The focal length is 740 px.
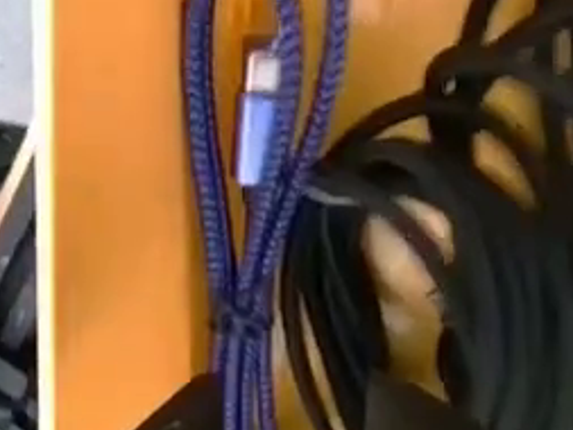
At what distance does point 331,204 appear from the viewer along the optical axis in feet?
0.468

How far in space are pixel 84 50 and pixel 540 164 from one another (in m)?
0.078

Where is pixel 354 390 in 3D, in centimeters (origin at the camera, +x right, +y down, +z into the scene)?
(1.4, 3.8, 15.7)

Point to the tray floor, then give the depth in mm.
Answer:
[137,145], 131 mm

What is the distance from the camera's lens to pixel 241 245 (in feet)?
0.499

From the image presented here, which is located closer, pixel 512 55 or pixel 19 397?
pixel 512 55

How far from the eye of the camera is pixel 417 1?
154 mm

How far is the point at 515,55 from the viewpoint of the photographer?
12.4 cm

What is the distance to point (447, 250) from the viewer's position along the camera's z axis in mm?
137

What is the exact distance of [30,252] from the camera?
0.619 feet

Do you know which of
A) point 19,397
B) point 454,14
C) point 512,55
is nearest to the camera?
point 512,55

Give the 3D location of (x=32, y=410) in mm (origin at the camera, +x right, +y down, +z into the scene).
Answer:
(-71, 55, 197)

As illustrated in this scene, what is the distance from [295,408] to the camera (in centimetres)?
18.4

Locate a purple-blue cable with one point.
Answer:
[259,218]

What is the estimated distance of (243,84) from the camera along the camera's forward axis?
144 mm

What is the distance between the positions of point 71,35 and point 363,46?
0.068 metres

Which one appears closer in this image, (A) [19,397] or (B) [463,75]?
(B) [463,75]

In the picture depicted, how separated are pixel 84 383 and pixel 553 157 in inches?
3.71
